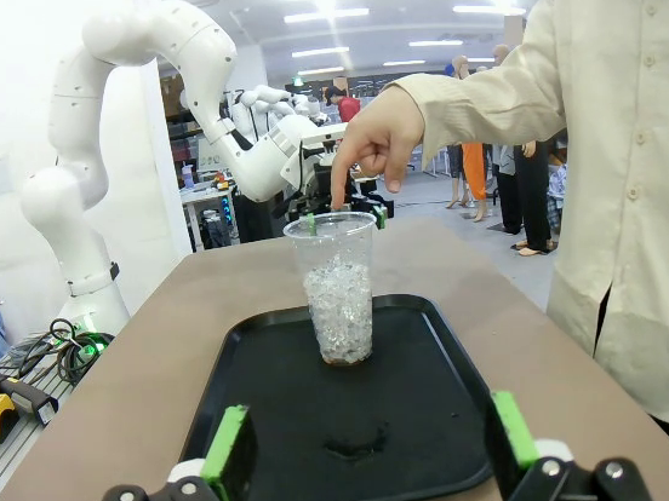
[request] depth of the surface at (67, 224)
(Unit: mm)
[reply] I'd estimate 731 mm.
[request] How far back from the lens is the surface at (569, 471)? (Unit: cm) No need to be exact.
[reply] Estimated at 9 cm.
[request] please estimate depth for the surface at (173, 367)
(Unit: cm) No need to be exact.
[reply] I'd estimate 49 cm.
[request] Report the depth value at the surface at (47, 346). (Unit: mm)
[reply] Somewhere near 768 mm.
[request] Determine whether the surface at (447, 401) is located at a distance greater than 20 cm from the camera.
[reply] Yes.
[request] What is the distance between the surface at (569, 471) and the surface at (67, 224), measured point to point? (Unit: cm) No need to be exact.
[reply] 86 cm or so.
